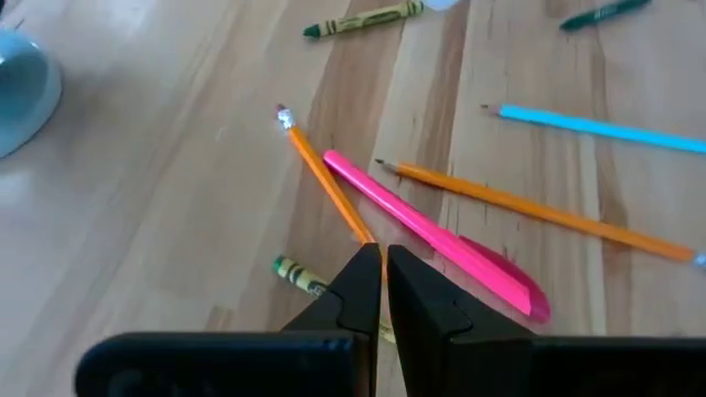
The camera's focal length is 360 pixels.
Operator: In gripper coordinates, how is the light blue pencil at pixel [597, 126] offset from the fingertips? A rough figure will do.
Robot: 14 cm to the right, 3 cm up, 13 cm forward
Operator: How far to the left or right of where the gripper is pointing is the pink pencil at pixel [435, 236]? A rough figure will do.
Robot: 3 cm to the right
Operator: State whether the small yellow-green crayon at pixel [295, 274] appears left or right of the gripper.
Robot: left
Operator: what's the forward distance to the pink pencil at pixel [435, 236] from the fingertips along the tool axis
A rough figure will do.
Robot: 7 cm
